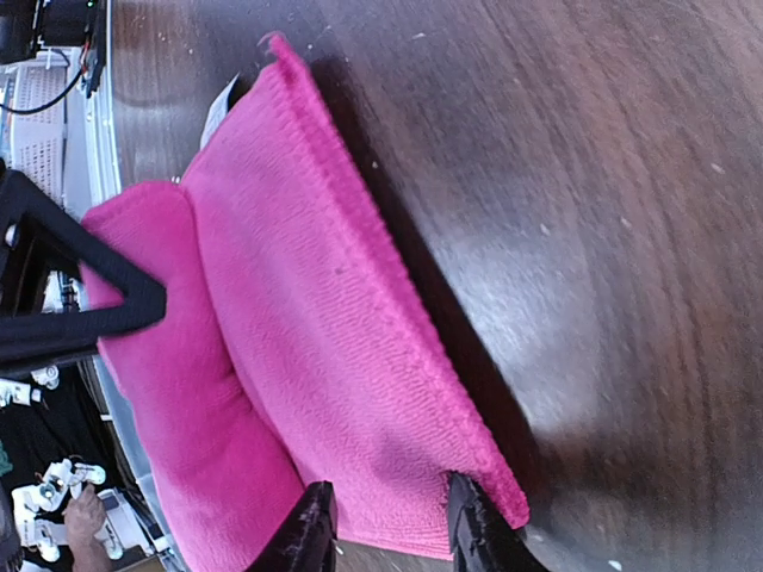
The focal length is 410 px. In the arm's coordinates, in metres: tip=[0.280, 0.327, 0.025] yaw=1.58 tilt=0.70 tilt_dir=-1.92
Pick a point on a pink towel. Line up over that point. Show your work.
Pink towel: pixel (346, 374)
Going straight down, the gripper lands at: (406, 489)
Error right in the picture: about -0.017 m
Error up in the picture: about 0.030 m
Picture right, in the arm's axes = (cos(yaw), sin(yaw)) = (cos(1.58), sin(1.58)) = (-0.009, 1.000)
Picture up, in the arm's axes = (-sin(yaw), cos(yaw)) = (-1.000, -0.009)
Move = error right * picture right + error up * picture up = -0.017 * (-0.009, 1.000) + 0.030 * (-1.000, -0.009) = (-0.030, -0.017) m
Target = tip + move = (0.280, 0.327) + (-0.030, -0.017) = (0.250, 0.310) m
Length of the move = sqrt((-0.030)^2 + (-0.017)^2) = 0.034 m
Already lined up (within 0.02 m)? 0.034 >= 0.02, so no
